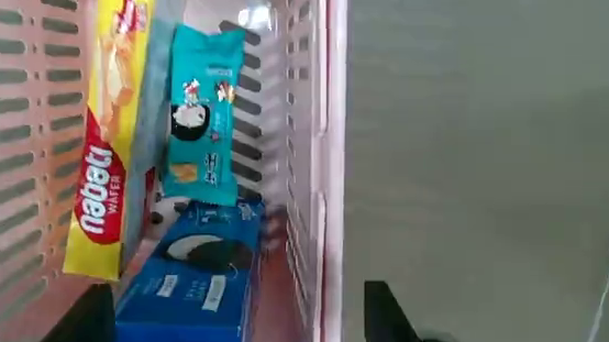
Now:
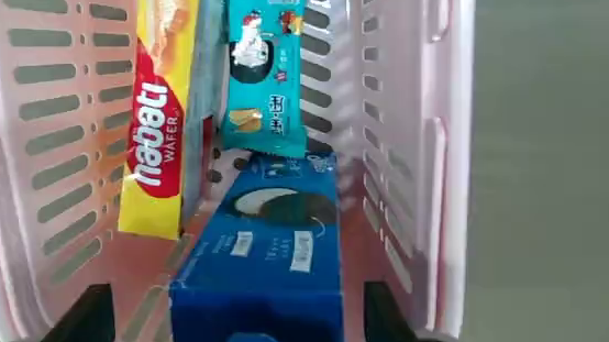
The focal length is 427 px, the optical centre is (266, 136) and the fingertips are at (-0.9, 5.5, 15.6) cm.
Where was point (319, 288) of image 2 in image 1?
[223, 324]
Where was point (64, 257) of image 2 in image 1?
[12, 297]
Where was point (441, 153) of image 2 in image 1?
[322, 222]
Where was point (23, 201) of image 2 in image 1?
out of view
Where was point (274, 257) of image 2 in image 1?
[191, 298]
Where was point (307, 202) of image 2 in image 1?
[228, 249]
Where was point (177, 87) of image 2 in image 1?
[121, 151]
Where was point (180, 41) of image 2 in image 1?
[125, 113]
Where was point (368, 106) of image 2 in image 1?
[289, 164]
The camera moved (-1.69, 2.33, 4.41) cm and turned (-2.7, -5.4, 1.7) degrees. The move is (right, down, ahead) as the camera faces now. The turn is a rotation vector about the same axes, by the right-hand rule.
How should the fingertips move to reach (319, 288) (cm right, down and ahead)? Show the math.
Same point in image 1: (223, 324)
Lens distortion: small
Without the rotation = (223, 324) rotated by (2.7, 5.4, -1.7) degrees = (269, 300)
Disparity in x = 269 − 319 = -50 px
Pixels from centre = 269 − 266 = 3 px
Depth = (focal length × move right − pixels from centre × move ahead) ÷ disparity = (427 × (-1.69) − 3 × 4.41) ÷ (-50) = (-721.63 − 13.23) ÷ (-50) = -734.86 ÷ (-50) = 14.7 cm
Right of the camera = (x − centre x) × depth ÷ focal length = (319 − 266) × 14.7 ÷ 427 = 1.8 cm
Down from the camera = (y − centre y) × depth ÷ focal length = (288 − 136) × 14.7 ÷ 427 = 5.2 cm
From the fingertips = (right, down, depth) − fingertips = (1.8, 5.2, 14.7) − (-0.9, 5.5, 15.6) = (2.7, -0.3, -0.9) cm
Between the fingers? maybe
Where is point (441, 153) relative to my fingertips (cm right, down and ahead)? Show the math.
Same point in image 1: (322, 222)
Lens distortion: small
Without the rotation = (322, 222) rotated by (2.7, 5.4, -1.7) degrees = (365, 200)
Disparity in x = 365 − 441 = -76 px
Pixels from centre = 365 − 266 = 99 px
Depth = (focal length × move right − pixels from centre × move ahead) ÷ disparity = (427 × (-1.69) − 99 × 4.41) ÷ (-76) = (-721.63 − 436.59) ÷ (-76) = -1158.22 ÷ (-76) = 15.2 cm
Right of the camera = (x − centre x) × depth ÷ focal length = (441 − 266) × 15.2 ÷ 427 = 6.2 cm
Down from the camera = (y − centre y) × depth ÷ focal length = (153 − 136) × 15.2 ÷ 427 = 0.6 cm
From the fingertips = (right, down, depth) − fingertips = (6.2, 0.6, 15.2) − (-0.9, 5.5, 15.6) = (7.1, -4.9, -0.4) cm
Between the fingers? no
